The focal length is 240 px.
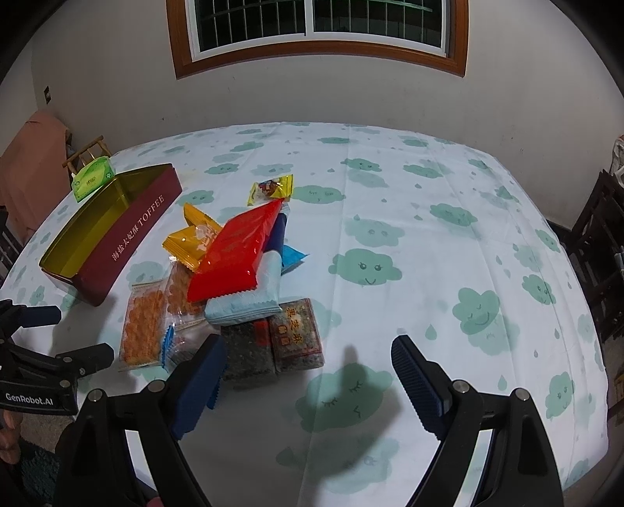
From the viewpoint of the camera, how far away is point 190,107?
1.055 meters

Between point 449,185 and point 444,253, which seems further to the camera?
point 449,185

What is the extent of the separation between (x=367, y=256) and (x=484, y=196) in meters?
0.273

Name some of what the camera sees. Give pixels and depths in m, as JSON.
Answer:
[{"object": "red packet", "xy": [238, 249], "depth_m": 0.163}, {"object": "pale blue packet", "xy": [249, 300], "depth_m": 0.140}]

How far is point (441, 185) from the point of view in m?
0.322

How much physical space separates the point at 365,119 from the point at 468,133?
1.897 ft

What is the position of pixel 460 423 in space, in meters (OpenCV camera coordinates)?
(0.046, 0.046, 0.049)

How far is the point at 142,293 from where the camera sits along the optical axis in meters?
0.192

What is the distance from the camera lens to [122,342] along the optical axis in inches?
6.22

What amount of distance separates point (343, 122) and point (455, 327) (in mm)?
1189

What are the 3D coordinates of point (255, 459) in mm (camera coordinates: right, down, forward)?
(-34, 126, 120)

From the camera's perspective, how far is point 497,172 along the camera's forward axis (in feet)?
1.234

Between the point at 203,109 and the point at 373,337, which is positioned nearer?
the point at 373,337

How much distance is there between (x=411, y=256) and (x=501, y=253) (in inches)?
5.38

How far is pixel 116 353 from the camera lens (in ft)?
0.541

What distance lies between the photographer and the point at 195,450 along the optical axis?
120mm

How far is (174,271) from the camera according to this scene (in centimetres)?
20.4

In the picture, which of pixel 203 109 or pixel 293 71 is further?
pixel 203 109
